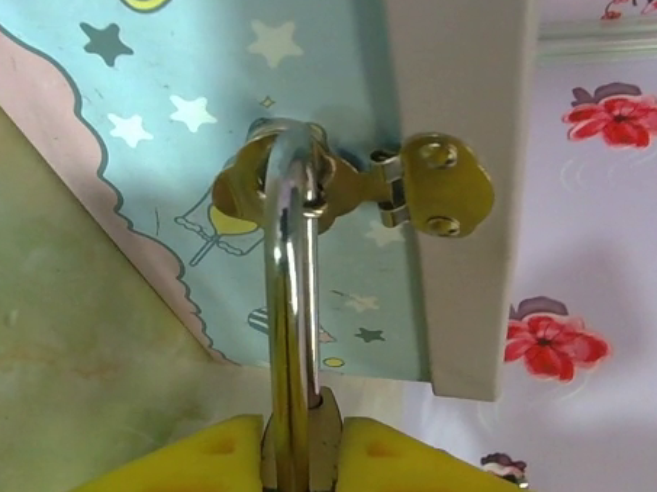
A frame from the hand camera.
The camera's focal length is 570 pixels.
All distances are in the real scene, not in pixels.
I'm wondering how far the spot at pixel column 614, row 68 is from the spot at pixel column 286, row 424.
74.7 cm

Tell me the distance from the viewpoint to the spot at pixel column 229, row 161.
7.9 cm

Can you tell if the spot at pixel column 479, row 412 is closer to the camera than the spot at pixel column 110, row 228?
Nope

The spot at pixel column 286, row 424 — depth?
7.3 cm

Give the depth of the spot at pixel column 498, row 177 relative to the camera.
7.8 cm

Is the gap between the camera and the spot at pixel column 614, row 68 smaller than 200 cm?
Yep

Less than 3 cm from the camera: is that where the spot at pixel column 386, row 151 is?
Nope

